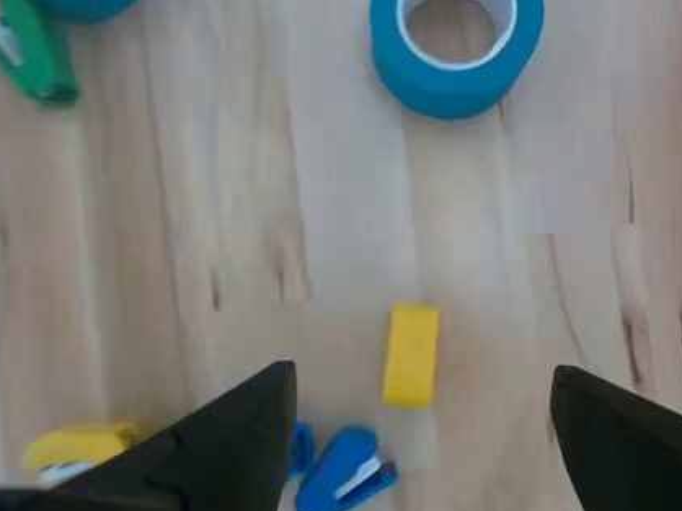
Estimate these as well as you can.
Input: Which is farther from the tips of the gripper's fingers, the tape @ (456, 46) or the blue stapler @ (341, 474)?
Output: The tape.
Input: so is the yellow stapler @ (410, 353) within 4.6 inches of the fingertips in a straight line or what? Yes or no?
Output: Yes.
